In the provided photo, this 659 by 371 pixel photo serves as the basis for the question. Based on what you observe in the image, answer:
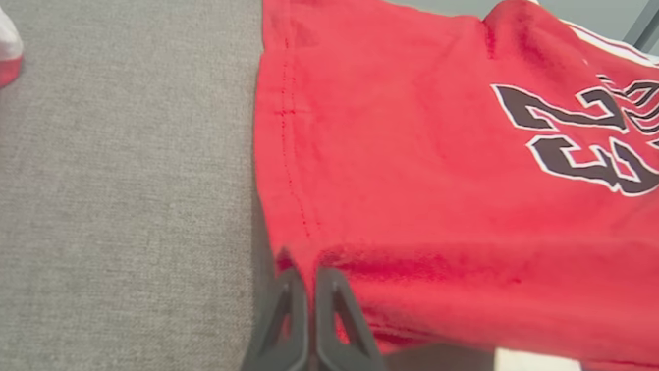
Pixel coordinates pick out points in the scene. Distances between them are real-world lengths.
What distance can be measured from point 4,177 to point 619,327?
0.209 meters

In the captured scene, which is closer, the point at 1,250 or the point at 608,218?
the point at 1,250

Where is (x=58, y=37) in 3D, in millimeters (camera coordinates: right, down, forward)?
(-131, -71, 239)

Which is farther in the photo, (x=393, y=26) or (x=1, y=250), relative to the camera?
(x=393, y=26)

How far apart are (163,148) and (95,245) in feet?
0.175

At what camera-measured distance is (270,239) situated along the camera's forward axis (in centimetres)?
16.4

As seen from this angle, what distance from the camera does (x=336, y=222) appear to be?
0.179 metres

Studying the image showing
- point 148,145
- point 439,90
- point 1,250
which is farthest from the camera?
point 439,90

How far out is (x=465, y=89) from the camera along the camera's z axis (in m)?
0.282

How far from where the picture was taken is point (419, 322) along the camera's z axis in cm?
13.4

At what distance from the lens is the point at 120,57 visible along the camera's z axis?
23.7cm

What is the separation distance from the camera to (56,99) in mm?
202

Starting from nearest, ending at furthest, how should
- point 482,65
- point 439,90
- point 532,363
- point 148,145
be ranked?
point 532,363 < point 148,145 < point 439,90 < point 482,65

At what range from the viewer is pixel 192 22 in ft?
0.928

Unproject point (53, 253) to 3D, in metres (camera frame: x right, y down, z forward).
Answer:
(-0.087, 0.021, 0.149)

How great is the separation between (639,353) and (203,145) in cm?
17.2

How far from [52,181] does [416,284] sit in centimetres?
13.1

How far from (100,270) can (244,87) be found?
121 millimetres

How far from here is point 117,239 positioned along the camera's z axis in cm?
15.8

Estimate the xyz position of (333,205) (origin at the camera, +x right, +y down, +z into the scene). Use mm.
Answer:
(2, 8, 186)

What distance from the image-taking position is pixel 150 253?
15.8 centimetres

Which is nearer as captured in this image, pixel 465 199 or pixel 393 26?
pixel 465 199

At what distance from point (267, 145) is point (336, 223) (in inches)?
1.90
